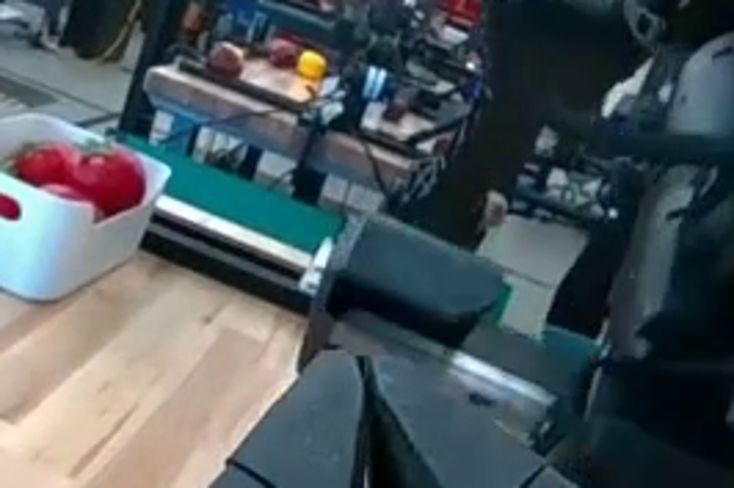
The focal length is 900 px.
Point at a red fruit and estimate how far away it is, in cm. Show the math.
Position in the image: (106, 169)
Edges: (84, 152), (137, 204)
Size in pixels = √((137 − 84)² + (204 − 152)²) = 74 px
Physical size ≈ 6.0 cm
Depth = focal length × physical size ÷ size in pixels = 900 × 6.0 ÷ 74 = 73.0 cm
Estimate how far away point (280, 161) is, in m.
1.899
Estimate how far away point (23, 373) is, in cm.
53.5
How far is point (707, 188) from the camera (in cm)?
19.9
